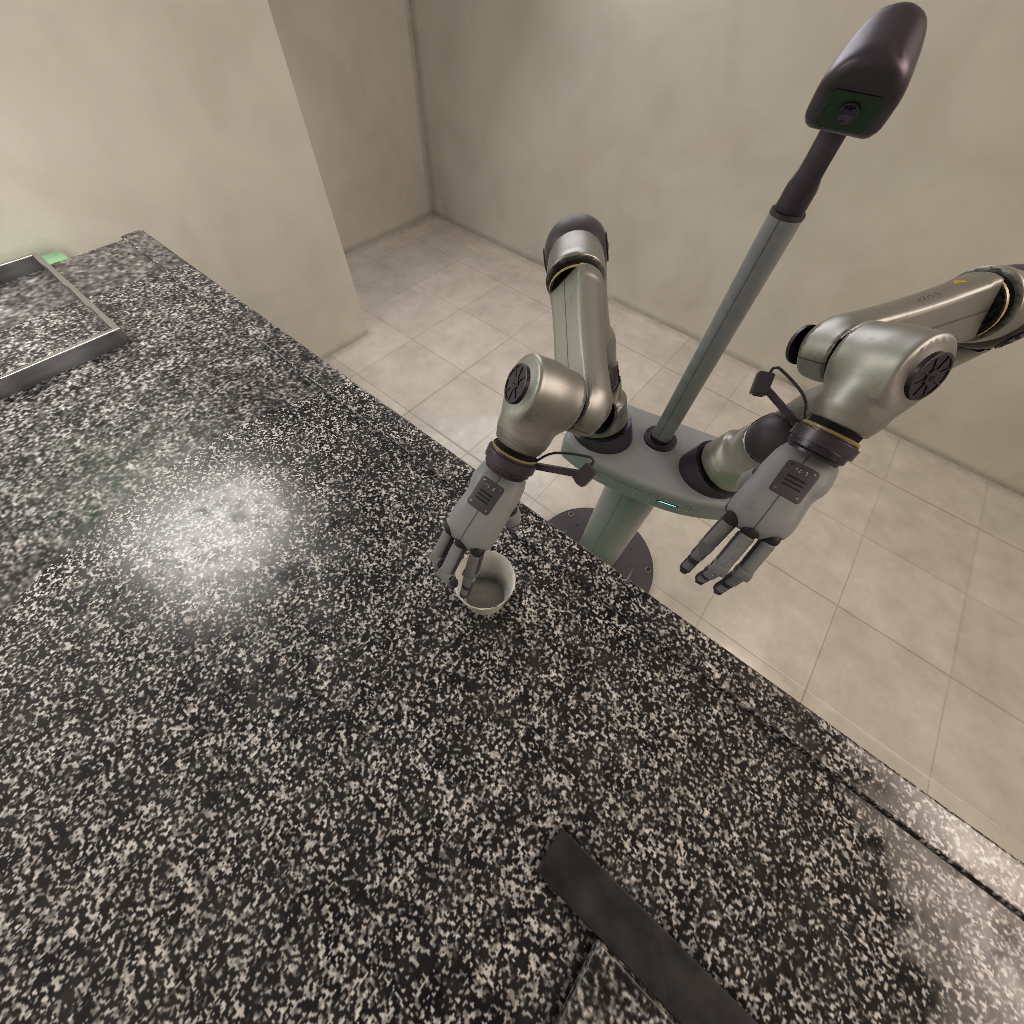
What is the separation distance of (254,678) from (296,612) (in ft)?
0.382

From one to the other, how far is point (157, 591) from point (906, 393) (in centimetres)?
110.1

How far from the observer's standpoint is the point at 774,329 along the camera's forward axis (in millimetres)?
2285

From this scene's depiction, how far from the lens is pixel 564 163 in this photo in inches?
95.39

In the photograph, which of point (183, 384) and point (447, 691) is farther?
point (183, 384)

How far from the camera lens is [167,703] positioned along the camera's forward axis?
2.006ft

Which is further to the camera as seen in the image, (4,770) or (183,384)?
(183,384)

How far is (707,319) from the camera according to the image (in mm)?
2487

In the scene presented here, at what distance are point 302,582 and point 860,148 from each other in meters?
2.700

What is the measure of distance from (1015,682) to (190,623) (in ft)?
9.221

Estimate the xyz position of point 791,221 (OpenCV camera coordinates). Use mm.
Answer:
(428, -445, 588)

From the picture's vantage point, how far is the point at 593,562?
75.8 cm

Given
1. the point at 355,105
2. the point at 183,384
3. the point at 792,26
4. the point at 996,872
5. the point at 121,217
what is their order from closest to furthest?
the point at 996,872 → the point at 183,384 → the point at 121,217 → the point at 792,26 → the point at 355,105

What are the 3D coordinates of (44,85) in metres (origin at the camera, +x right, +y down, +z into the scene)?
(-1.376, -1.255, 1.129)

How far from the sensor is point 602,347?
467 mm

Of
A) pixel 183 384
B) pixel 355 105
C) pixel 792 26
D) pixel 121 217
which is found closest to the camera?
pixel 183 384

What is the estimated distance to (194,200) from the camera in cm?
151.2

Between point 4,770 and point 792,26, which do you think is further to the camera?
point 792,26

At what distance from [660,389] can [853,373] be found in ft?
7.042

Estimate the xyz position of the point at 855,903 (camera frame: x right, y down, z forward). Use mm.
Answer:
(473, 539, 529)

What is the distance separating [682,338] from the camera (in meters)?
2.619

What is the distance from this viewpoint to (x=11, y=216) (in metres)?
1.212

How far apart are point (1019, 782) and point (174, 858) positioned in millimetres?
2504
